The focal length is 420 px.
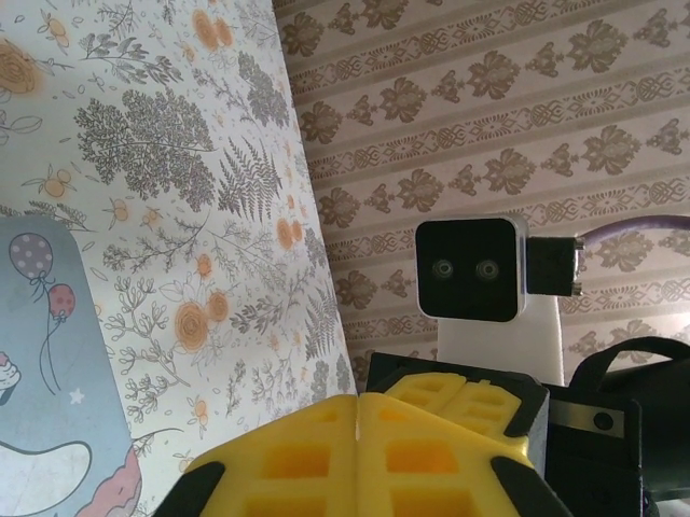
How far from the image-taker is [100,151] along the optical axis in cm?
28.1

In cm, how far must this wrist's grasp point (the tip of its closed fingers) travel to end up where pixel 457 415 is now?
4.0

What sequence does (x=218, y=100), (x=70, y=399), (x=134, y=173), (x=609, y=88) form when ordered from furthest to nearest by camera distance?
(x=609, y=88)
(x=218, y=100)
(x=134, y=173)
(x=70, y=399)

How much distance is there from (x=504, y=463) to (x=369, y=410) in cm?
2.7

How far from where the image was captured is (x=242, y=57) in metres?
0.499

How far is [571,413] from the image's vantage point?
0.150 meters

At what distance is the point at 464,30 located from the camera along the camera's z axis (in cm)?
60.4

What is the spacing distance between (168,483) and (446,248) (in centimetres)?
25.8

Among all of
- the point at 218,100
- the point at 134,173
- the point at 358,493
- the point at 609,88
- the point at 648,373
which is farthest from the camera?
the point at 609,88

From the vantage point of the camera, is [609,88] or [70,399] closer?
[70,399]

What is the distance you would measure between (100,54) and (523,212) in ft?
1.809

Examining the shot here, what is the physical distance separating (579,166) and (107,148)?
586 mm

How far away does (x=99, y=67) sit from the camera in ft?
0.953

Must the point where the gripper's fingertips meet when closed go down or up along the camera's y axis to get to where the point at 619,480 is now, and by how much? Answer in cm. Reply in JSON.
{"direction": "down", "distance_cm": 3.8}

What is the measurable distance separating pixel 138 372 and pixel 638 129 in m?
0.660

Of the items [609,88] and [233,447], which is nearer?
[233,447]

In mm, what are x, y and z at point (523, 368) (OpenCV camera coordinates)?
(71, 44, 169)

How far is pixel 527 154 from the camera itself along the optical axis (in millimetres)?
609

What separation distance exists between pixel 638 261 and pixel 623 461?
22.12 inches

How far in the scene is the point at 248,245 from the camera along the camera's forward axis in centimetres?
44.4

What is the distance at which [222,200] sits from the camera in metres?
0.410

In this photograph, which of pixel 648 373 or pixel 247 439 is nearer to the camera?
pixel 247 439

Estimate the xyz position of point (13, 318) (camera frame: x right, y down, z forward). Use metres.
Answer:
(-0.114, 0.020, 0.141)

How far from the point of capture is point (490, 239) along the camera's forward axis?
159 millimetres

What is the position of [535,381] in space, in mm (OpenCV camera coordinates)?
(65, 43, 146)

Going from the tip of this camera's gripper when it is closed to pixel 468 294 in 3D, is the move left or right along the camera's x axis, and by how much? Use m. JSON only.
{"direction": "right", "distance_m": 0.046}

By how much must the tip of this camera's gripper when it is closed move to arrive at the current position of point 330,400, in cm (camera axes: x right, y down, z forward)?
(-0.6, -0.6, -0.9)
